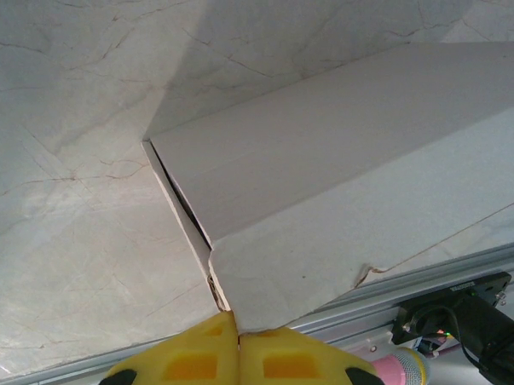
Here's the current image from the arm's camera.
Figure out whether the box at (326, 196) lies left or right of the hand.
Right
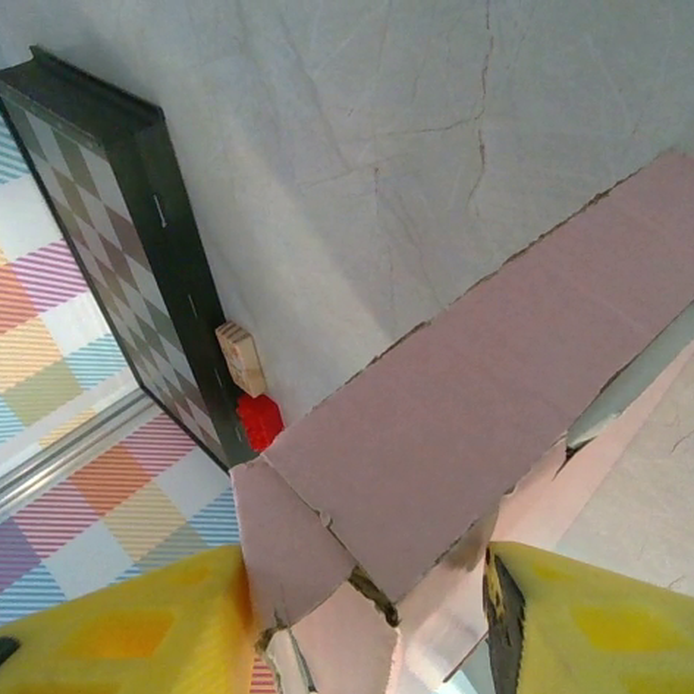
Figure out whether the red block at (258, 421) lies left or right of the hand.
Left
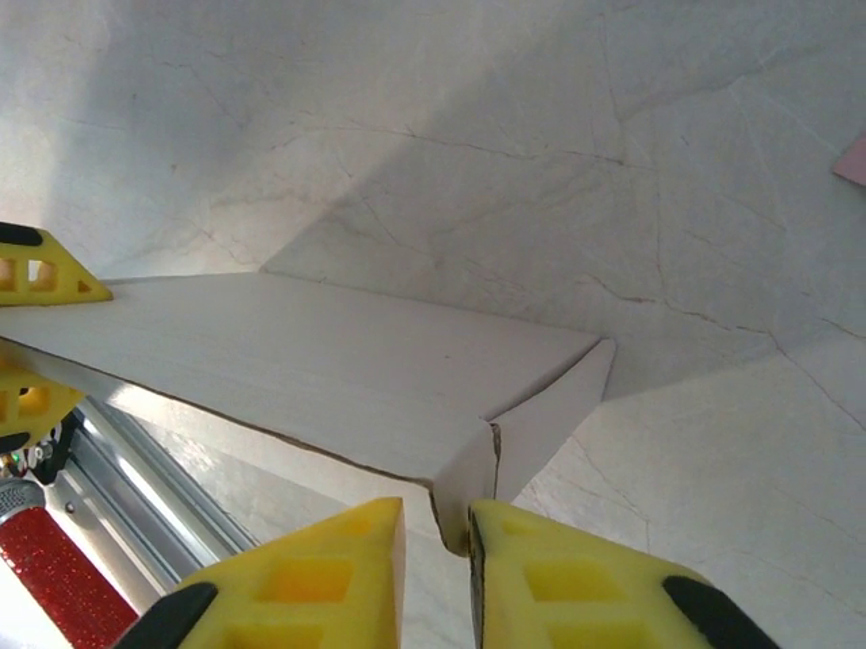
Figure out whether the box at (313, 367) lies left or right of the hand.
Left
